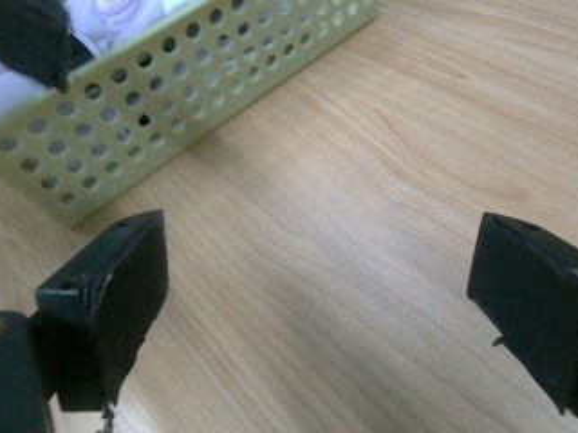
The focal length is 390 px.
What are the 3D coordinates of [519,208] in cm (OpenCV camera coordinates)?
(11.5, -0.4, 19.8)

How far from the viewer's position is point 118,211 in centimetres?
23.3

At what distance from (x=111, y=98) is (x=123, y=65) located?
0.018 m

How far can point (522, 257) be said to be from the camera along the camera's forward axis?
0.252 feet

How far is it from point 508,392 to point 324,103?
18.7cm

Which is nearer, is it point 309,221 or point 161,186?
point 309,221

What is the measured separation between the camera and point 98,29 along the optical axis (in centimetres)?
23.3

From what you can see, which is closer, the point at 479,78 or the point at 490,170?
the point at 490,170

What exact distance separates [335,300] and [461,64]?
183mm

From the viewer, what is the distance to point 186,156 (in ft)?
0.818

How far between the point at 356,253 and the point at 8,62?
157 mm

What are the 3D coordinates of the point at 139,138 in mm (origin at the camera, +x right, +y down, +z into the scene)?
(-85, -45, 220)

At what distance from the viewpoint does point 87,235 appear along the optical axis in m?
0.227

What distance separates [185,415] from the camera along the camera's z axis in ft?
0.550

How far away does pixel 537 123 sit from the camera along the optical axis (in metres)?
0.225

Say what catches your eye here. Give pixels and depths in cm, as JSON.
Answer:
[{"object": "glove", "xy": [109, 22], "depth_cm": 23.6}]

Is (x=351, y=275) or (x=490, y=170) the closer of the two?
(x=351, y=275)

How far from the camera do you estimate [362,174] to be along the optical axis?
8.78 inches
